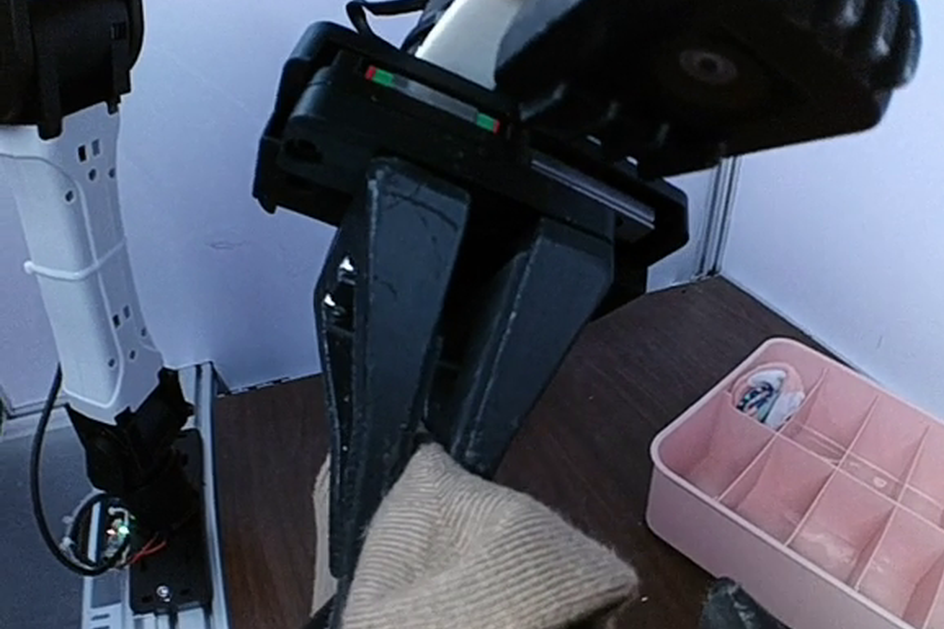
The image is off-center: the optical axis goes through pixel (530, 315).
Describe the tan-brown ribbed sock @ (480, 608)'s position with the gripper's fingertips as the reference point: three values x, y, z in mm, camera axes x right, y up, z backward.
-8, 17, 28

